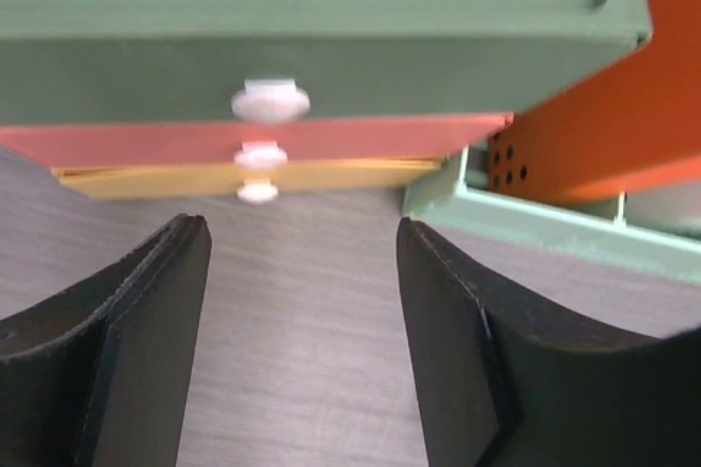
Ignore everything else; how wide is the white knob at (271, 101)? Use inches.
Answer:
0.8 inches
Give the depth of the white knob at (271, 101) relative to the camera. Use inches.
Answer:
6.1 inches
